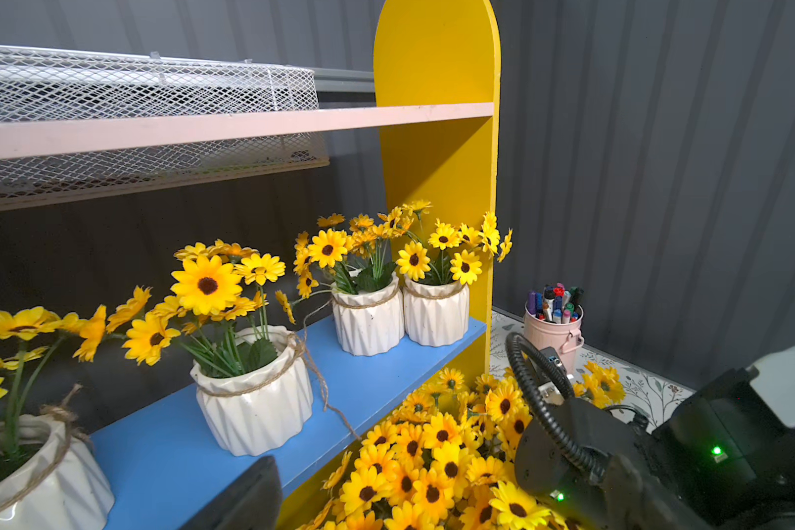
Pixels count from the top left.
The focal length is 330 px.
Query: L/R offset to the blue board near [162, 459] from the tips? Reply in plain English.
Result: With respect to the gripper tips, the lateral displacement of the blue board near [162, 459] is 25.5 cm left.
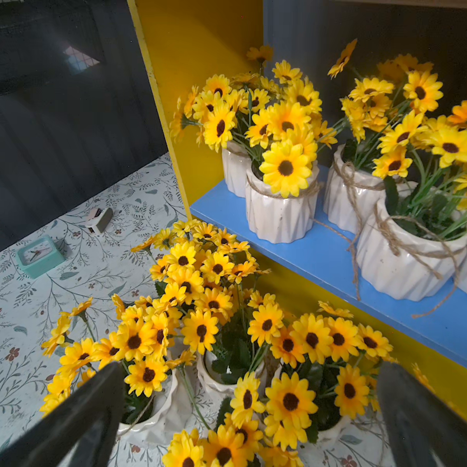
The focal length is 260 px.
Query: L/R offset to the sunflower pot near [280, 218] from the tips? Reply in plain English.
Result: With respect to the gripper tips, the lateral displacement of the sunflower pot near [280, 218] is 2.7 cm right.
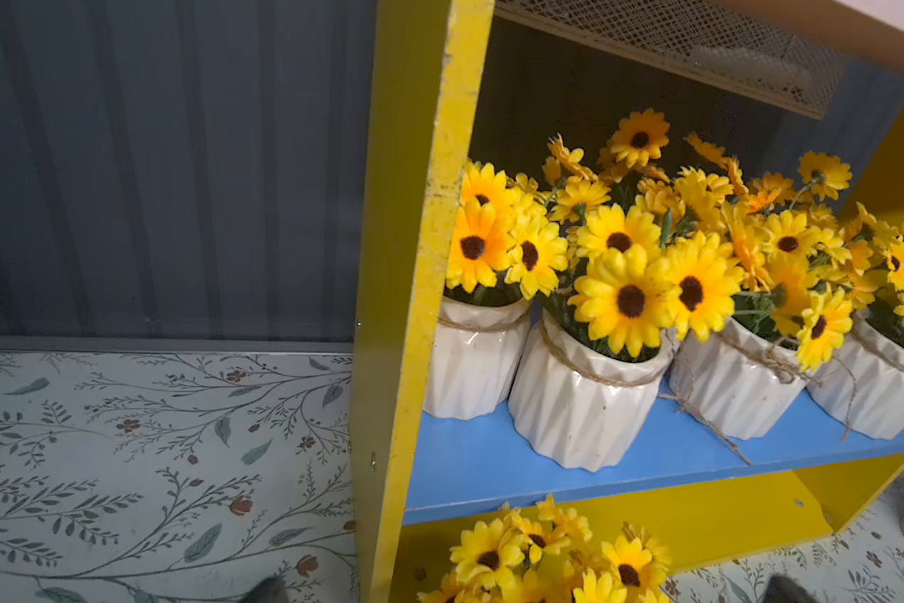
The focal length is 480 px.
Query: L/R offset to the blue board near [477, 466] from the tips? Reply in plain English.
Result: With respect to the gripper tips, the lateral displacement of the blue board near [477, 466] is 2.7 cm left.
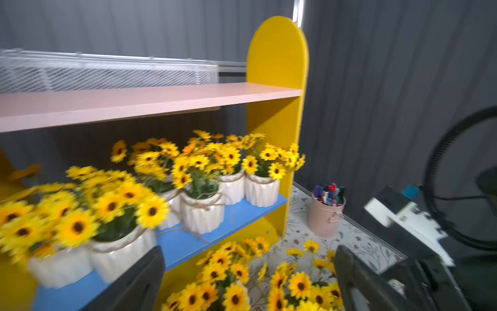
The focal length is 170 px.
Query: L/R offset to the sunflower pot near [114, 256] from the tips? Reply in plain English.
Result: With respect to the gripper tips, the lateral displacement of the sunflower pot near [114, 256] is 20.2 cm left.
